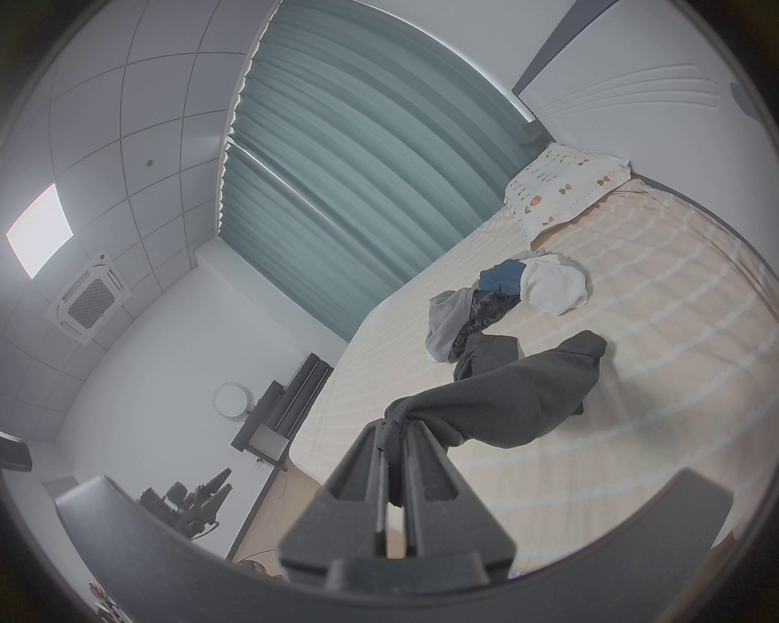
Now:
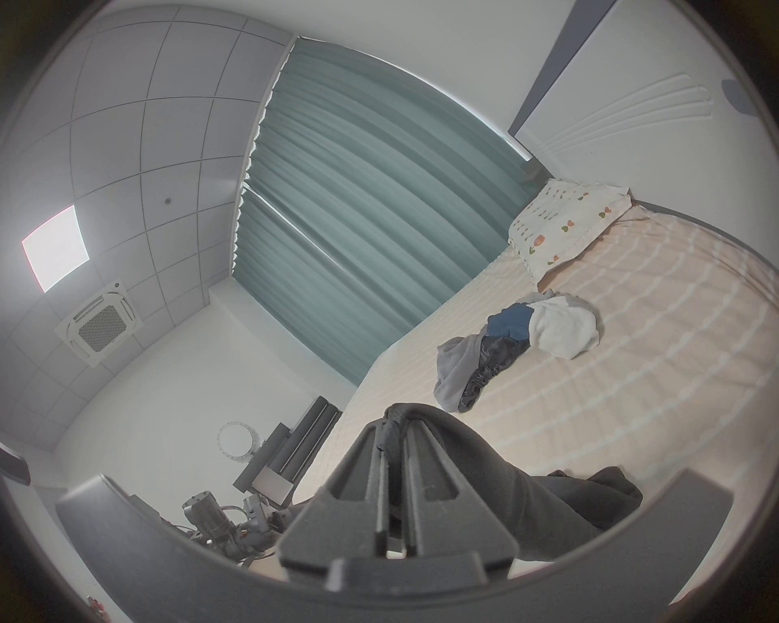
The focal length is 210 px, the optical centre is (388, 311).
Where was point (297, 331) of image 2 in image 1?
[287, 289]
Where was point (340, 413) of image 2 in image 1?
[331, 369]
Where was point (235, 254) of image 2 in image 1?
[221, 213]
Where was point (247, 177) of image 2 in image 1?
[232, 131]
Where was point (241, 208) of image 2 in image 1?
[226, 164]
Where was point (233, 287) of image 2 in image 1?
[221, 247]
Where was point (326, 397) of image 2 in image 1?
[317, 354]
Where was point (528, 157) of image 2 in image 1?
[531, 119]
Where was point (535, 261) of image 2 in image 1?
[530, 221]
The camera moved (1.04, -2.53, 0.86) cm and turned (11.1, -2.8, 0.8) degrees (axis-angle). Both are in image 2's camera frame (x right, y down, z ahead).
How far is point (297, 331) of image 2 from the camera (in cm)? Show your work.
In image 1: (287, 289)
Lens distortion: small
Without the rotation = (287, 289) rotated by (-11.1, 2.8, -0.8) degrees = (299, 331)
Parallax in x = 299 - 297 = 2 px, too small to triangulate
Depth by eye ≈ 298.6 cm
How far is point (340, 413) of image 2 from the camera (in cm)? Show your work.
In image 1: (331, 369)
Lens distortion: small
Without the rotation = (331, 369) rotated by (-11.1, 2.8, -0.8) degrees = (339, 416)
Parallax in y = 416 - 413 = 3 px, too small to triangulate
Depth by eye ≈ 284.0 cm
